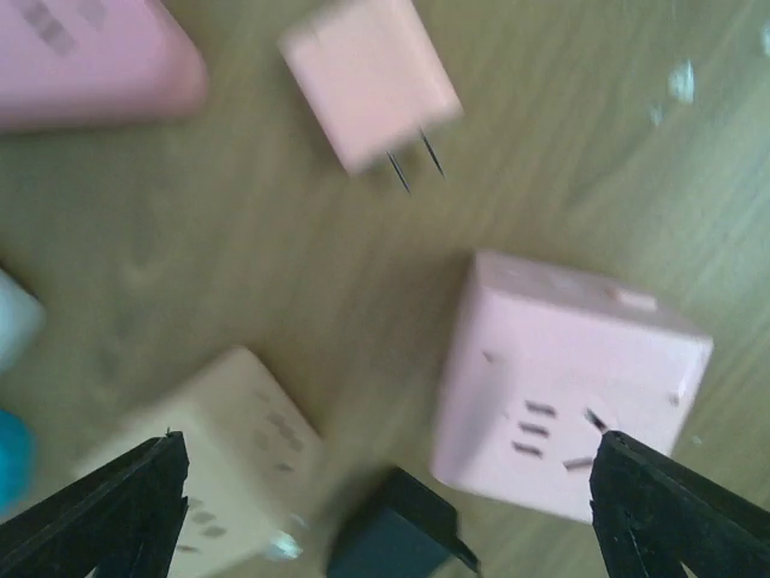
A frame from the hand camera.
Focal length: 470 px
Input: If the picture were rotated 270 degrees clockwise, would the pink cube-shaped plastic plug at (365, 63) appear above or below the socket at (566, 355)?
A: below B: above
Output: A
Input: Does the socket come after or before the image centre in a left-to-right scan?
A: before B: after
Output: B
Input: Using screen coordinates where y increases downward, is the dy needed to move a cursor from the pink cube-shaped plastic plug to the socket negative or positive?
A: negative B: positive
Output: B
